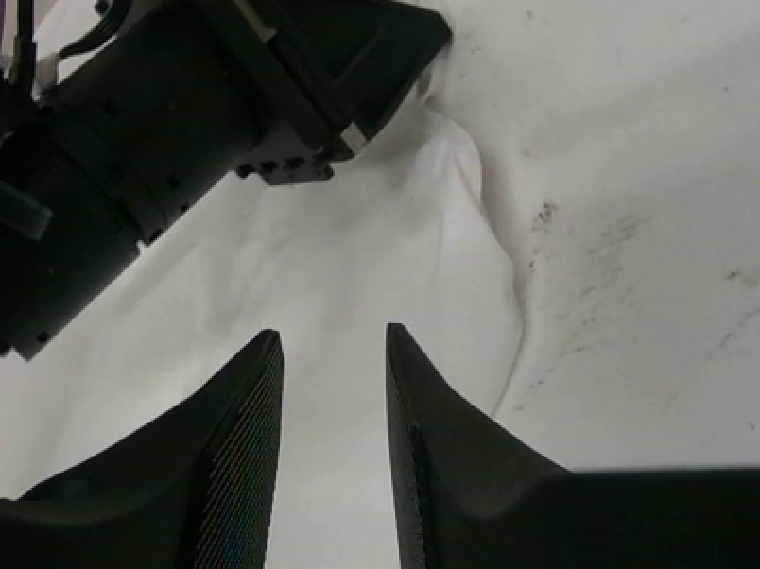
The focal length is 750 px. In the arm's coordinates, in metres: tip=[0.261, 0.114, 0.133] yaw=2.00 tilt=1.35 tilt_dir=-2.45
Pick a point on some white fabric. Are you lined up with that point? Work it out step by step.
White fabric: at (322, 263)
Going straight down, the gripper lands at: (640, 397)
Error right in the image ≈ -0.145 m
Error up in the image ≈ 0.080 m
Image right, in the arm's axes = (cos(yaw), sin(yaw)) = (cos(2.00), sin(2.00)) = (-0.416, 0.909)
Image up, in the arm's axes = (-sin(yaw), cos(yaw)) = (-0.909, -0.416)
Move = error right × image right + error up × image up = -0.145 × (-0.416, 0.909) + 0.080 × (-0.909, -0.416) = (-0.012, -0.165) m
Target = tip + move = (0.261, 0.114) + (-0.012, -0.165) = (0.249, -0.051) m
Distance to move = √((-0.012)² + (-0.165)²) = 0.165 m
Lined up (within 0.02 m)? 0.165 ≥ 0.02, so no
